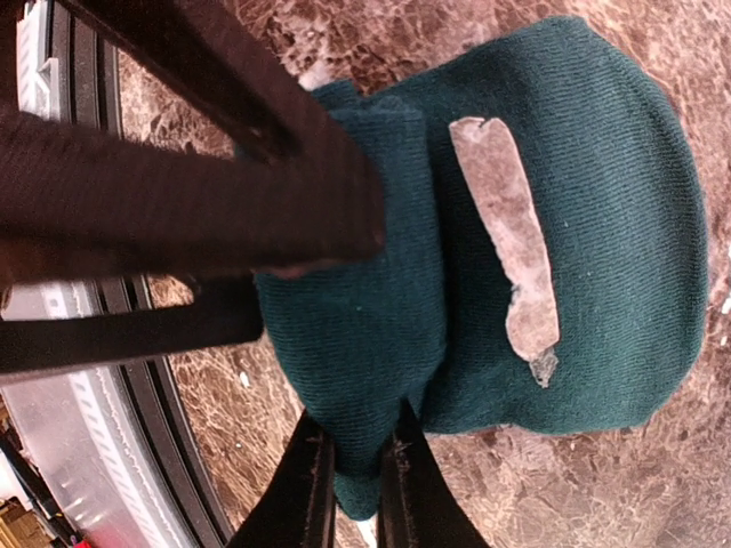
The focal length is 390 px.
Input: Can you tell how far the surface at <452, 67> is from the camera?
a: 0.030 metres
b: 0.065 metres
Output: b
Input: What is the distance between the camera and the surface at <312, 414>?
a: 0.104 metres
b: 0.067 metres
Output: b
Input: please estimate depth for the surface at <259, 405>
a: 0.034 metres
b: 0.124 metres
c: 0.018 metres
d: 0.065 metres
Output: b
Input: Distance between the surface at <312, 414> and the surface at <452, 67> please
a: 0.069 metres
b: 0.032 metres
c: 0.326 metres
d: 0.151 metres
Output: a
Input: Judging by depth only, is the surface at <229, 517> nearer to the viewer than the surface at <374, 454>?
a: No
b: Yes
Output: a
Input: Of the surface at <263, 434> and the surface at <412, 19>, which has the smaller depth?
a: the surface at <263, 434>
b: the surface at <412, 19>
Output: b
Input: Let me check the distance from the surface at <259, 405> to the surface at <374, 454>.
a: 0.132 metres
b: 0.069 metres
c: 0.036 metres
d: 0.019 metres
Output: b
